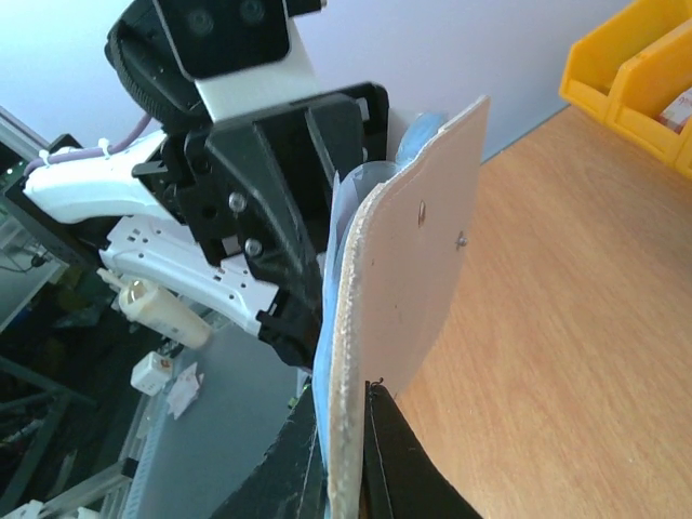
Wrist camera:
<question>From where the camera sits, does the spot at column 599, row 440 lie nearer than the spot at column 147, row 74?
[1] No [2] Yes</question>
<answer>1</answer>
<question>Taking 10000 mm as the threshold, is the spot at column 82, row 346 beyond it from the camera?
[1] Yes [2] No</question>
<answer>2</answer>
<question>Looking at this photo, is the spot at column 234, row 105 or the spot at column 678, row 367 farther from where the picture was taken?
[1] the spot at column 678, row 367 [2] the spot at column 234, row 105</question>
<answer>1</answer>
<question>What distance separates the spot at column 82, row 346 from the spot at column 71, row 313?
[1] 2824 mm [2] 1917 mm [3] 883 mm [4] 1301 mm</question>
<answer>3</answer>
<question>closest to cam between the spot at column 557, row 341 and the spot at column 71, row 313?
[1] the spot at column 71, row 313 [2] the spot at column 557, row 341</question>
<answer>2</answer>
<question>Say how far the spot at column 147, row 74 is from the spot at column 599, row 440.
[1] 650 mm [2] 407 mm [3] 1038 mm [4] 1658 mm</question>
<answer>2</answer>
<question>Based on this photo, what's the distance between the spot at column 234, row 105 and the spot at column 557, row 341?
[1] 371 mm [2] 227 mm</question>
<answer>1</answer>
